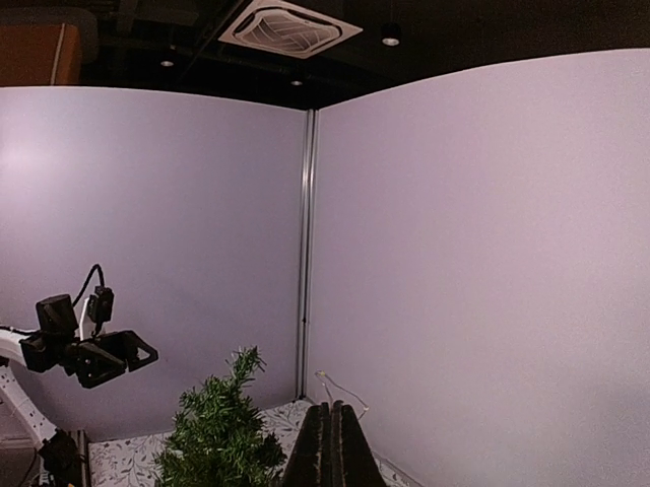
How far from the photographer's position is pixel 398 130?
748mm

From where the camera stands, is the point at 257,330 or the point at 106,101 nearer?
the point at 106,101

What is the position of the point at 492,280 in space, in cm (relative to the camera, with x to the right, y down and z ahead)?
(30.0, 7.0, 57.6)

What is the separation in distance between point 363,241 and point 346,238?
6.6cm

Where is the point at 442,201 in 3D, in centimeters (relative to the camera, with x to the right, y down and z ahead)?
(23.1, -8.0, 66.2)

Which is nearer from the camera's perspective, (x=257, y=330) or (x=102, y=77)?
(x=257, y=330)

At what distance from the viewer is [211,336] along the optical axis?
3.069 ft

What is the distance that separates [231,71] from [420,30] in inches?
87.78

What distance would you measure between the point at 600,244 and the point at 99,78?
14.670ft

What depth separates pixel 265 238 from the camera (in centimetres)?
100.1

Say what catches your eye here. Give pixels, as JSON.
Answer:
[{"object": "wire", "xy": [338, 389]}]

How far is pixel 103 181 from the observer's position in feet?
2.346

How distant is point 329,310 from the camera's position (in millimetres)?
995

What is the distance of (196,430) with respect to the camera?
41.5 centimetres

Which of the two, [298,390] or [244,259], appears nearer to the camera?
[244,259]

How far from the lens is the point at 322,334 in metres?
1.029

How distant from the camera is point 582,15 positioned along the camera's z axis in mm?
1663

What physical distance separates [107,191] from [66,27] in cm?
299.6
